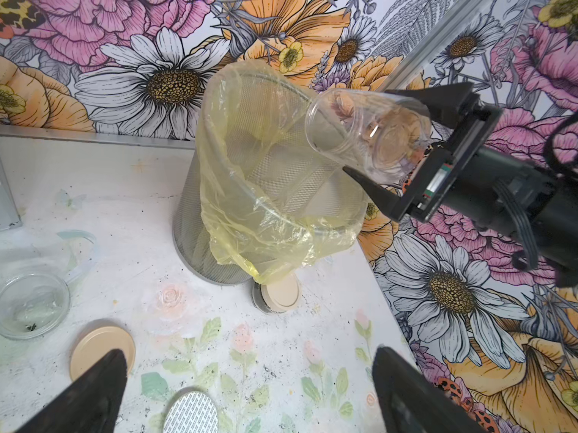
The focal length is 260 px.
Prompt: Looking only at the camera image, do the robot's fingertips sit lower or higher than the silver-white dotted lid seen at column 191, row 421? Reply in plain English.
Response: In the camera image, the robot's fingertips appear higher than the silver-white dotted lid seen at column 191, row 421.

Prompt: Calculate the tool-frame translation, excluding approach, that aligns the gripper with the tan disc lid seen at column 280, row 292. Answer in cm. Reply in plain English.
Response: Aligning the claw with the tan disc lid seen at column 280, row 292 in the tool frame takes 4.9 centimeters right and 23.3 centimeters down.

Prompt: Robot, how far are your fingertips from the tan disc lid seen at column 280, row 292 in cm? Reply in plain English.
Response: The distance from the fingertips to the tan disc lid seen at column 280, row 292 is 38.2 centimeters.

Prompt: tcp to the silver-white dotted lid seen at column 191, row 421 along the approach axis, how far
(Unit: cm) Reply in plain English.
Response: For the fingertips to be even with the silver-white dotted lid seen at column 191, row 421, the arm must advance 14.7 centimeters.

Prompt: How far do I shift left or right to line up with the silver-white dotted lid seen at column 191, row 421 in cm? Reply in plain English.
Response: In the left-right direction, the silver-white dotted lid seen at column 191, row 421 is displaced from the claw by 9.0 centimeters left.

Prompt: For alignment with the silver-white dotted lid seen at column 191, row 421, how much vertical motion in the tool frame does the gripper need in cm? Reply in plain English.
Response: In the gripper frame, the vertical correction needed to align with the silver-white dotted lid seen at column 191, row 421 is 32.6 centimeters down.

